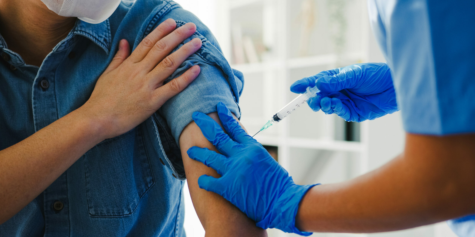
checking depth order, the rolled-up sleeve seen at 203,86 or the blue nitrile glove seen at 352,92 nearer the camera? rolled-up sleeve
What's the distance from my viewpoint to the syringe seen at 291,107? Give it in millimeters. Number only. 493
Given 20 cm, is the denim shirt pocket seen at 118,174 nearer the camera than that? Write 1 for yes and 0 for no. 0
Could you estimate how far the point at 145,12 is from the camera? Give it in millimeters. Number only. 467
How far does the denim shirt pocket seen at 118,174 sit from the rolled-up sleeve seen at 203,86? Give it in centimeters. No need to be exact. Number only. 17
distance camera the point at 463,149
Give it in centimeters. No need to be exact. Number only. 26
